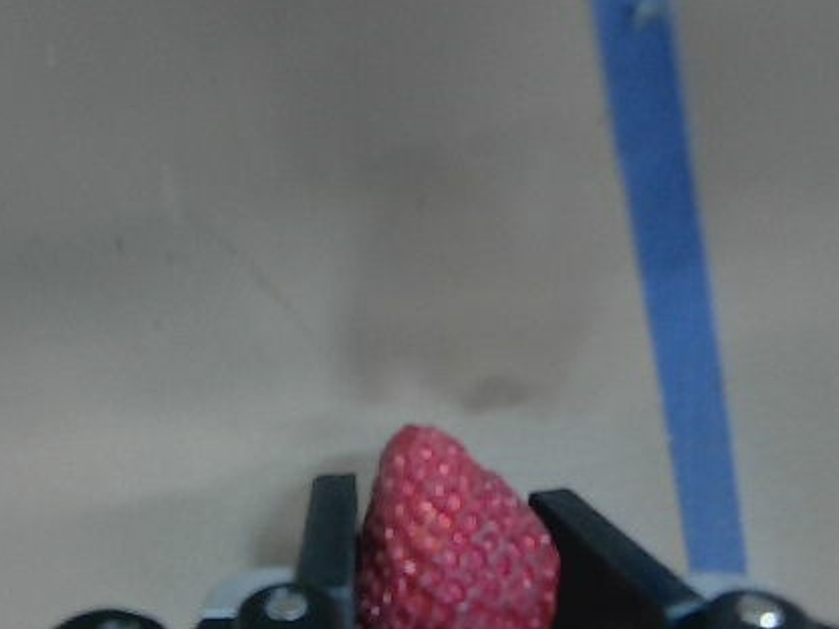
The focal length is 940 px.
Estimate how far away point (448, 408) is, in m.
0.152
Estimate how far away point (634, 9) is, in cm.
12.0
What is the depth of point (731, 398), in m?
0.144
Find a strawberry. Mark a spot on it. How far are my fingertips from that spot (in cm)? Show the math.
Where the fingertips would meet: pixel (450, 540), depth: about 15.9 cm
Strawberry: pixel (458, 565), depth: about 12.8 cm
Ahead = object depth - fingertip depth = 12.8 - 15.9 = -3.1 cm
Right of the fingertips: about -0.1 cm
Down from the fingertips: about -0.4 cm
Distance = sqrt(ahead^2 + right^2 + down^2) = sqrt((-3.1)^2 + (-0.1)^2 + (-0.4)^2) = 3.1 cm
